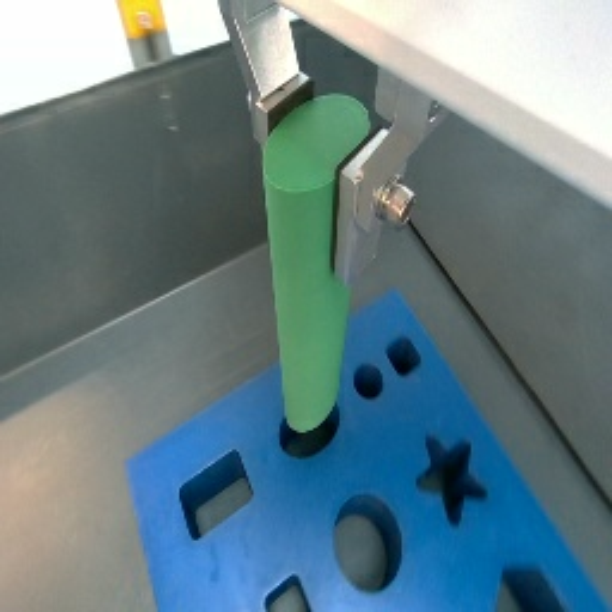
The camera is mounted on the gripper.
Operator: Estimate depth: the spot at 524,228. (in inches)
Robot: Its depth is about 13.0 in.
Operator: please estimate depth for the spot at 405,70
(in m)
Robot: 0.078 m or so.
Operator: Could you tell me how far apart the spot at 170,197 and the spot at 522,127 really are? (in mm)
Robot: They're about 312 mm apart.
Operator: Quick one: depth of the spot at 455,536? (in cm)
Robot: Somewhere near 23.2 cm.
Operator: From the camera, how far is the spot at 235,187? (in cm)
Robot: Around 35.8 cm.
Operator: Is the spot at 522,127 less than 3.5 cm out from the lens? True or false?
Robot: false
